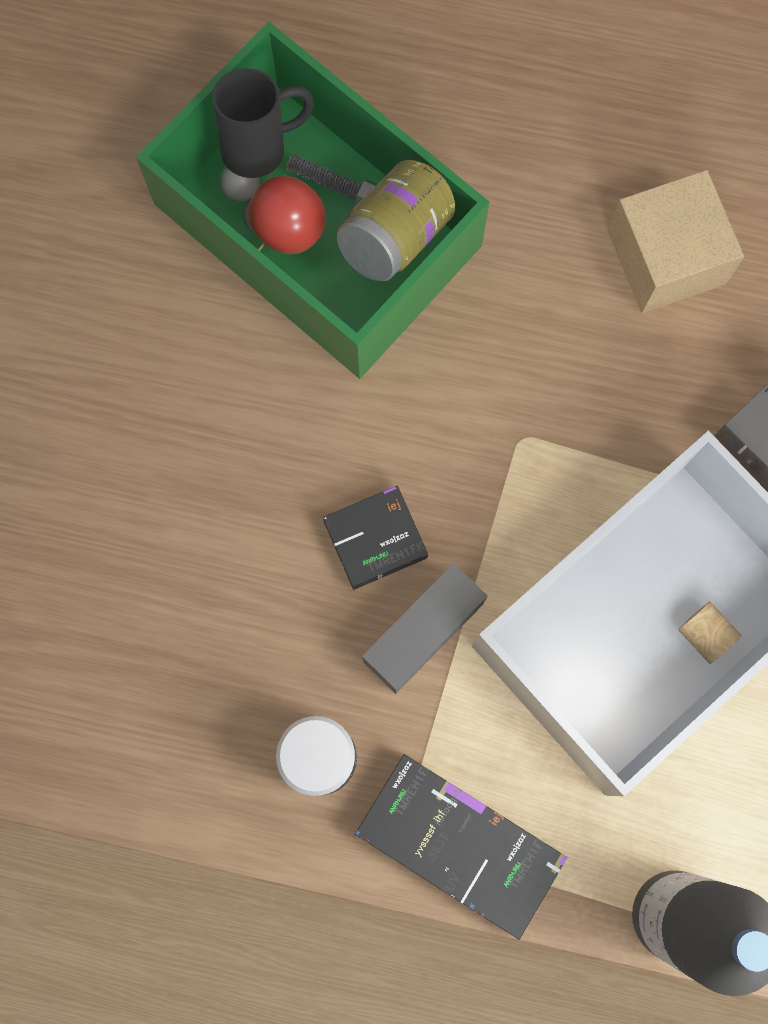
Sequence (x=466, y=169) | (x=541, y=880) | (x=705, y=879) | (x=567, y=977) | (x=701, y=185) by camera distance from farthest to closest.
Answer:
(x=567, y=977) > (x=466, y=169) > (x=701, y=185) > (x=541, y=880) > (x=705, y=879)

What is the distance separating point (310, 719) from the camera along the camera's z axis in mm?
1344

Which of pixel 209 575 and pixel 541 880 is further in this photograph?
pixel 209 575

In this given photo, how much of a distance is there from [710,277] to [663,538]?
277 millimetres

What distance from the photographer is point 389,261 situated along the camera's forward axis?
54.87 inches

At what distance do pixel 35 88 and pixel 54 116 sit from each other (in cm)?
4.0

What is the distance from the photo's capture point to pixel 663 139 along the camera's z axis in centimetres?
157.1

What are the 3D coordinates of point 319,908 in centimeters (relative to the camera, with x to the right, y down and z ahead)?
(-10.3, 63.5, 228.2)

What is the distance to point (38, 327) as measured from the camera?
5.025ft

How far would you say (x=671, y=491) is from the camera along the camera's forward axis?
1491 mm

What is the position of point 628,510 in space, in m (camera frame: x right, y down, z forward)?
(0.235, -0.001, 1.368)

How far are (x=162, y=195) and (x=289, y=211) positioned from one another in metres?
0.15

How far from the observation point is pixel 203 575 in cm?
148.0

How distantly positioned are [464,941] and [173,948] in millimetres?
464

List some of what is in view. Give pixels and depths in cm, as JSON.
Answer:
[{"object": "jar", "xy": [396, 220], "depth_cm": 138.8}, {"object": "bolt", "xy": [329, 179], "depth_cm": 153.6}]

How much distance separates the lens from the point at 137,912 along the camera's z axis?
2.28 metres

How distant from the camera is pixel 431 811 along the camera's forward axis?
1394 mm

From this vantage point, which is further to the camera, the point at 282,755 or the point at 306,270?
the point at 306,270
